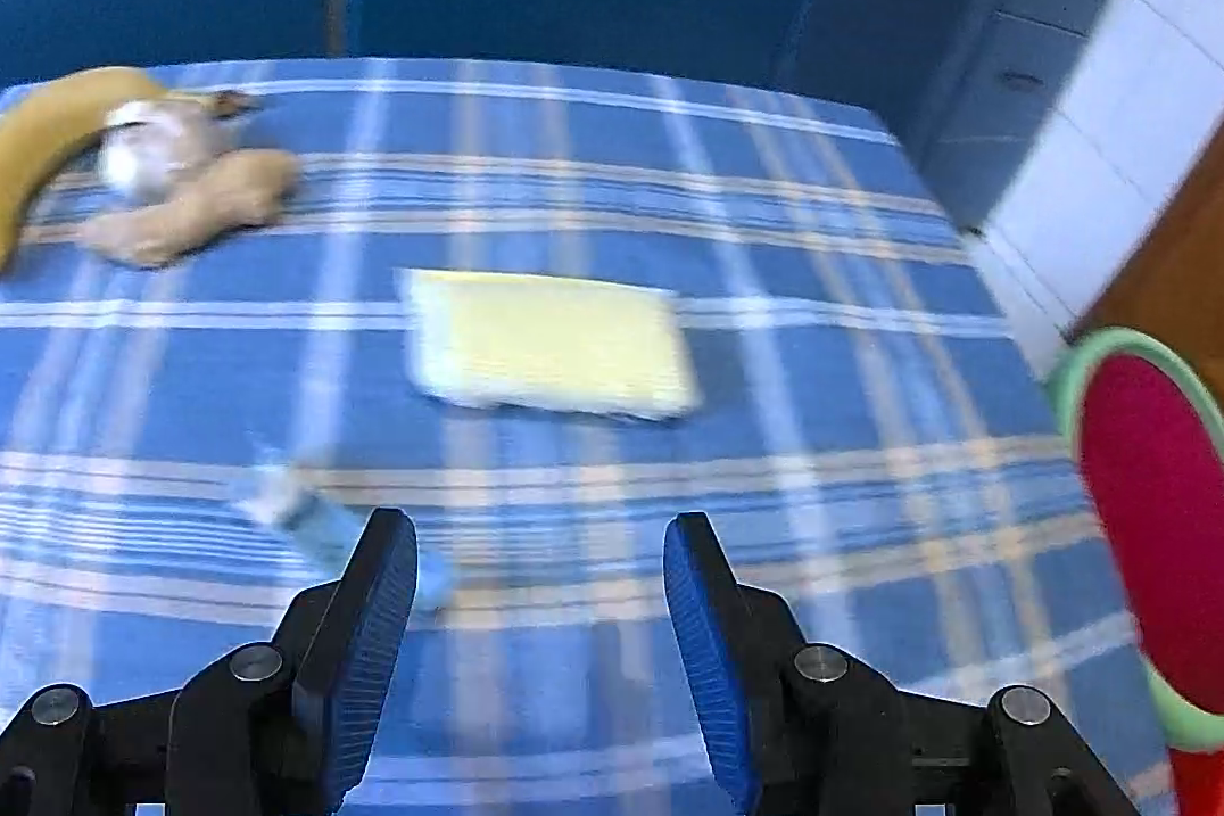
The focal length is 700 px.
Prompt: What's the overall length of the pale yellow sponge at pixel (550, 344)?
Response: Roughly 9.0 cm.

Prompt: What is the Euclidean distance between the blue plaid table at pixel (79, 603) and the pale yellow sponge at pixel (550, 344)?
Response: Roughly 16.6 cm.

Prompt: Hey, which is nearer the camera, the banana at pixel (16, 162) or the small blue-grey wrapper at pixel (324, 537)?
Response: The small blue-grey wrapper.

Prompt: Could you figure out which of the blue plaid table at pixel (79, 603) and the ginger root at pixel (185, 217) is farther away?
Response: The ginger root.

